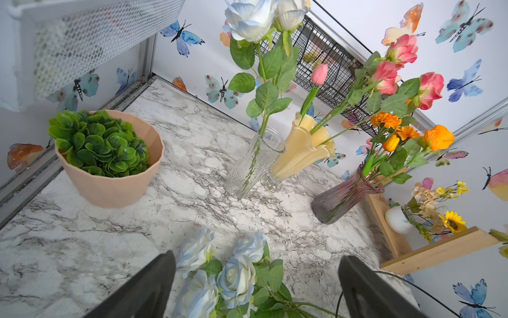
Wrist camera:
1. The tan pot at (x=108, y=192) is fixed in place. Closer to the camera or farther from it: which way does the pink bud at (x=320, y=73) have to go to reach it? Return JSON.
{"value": "closer"}
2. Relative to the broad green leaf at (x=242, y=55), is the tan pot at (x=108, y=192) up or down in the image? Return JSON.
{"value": "down"}
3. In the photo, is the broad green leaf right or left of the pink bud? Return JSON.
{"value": "left"}
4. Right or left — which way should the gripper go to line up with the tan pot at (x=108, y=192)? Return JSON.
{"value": "left"}
